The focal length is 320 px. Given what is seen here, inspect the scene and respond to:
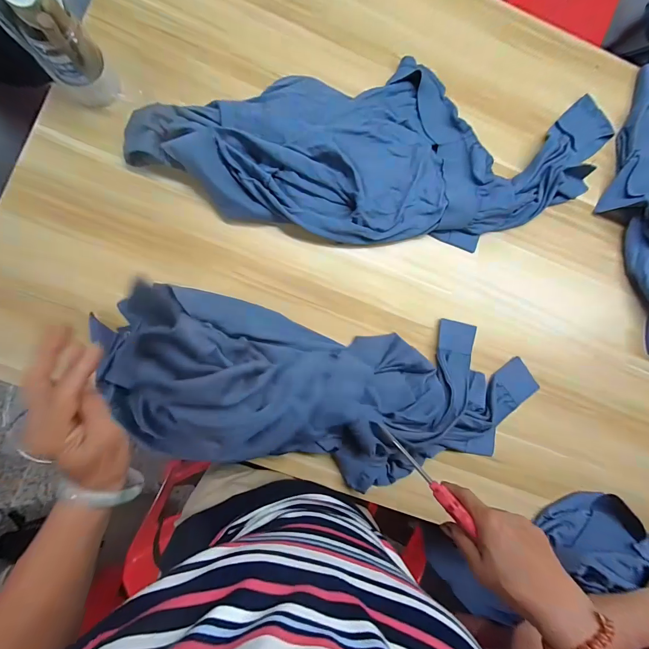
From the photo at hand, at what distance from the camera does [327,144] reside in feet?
1.659

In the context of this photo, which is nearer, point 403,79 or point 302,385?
point 302,385

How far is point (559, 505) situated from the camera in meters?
0.606

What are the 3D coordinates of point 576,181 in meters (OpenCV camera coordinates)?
(0.481, -0.272, 0.613)

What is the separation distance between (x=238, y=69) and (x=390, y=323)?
543mm

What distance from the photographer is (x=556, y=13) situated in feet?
3.033

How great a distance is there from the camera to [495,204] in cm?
58.0

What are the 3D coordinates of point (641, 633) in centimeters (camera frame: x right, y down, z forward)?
(49.0, 47.8, 49.6)

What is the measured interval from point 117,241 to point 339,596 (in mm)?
611

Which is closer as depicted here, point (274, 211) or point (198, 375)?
point (198, 375)

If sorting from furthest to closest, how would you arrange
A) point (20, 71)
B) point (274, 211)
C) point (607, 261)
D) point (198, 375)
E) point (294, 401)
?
point (20, 71)
point (607, 261)
point (274, 211)
point (294, 401)
point (198, 375)

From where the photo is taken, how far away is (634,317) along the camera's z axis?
2.074ft

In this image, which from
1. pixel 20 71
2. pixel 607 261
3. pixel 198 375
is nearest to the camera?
pixel 198 375

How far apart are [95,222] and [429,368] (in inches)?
25.07

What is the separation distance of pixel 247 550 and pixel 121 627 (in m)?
0.093

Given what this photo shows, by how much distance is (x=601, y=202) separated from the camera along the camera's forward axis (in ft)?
2.088

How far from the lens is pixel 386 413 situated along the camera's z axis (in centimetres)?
53.1

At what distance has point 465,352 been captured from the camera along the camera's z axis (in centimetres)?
59.9

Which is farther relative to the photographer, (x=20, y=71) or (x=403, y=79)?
(x=20, y=71)

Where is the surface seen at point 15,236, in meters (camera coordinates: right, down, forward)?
(-0.499, -0.141, 0.518)

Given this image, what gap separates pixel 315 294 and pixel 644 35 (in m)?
1.511

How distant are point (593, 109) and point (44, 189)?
101.5 cm

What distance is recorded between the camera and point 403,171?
55.5 centimetres
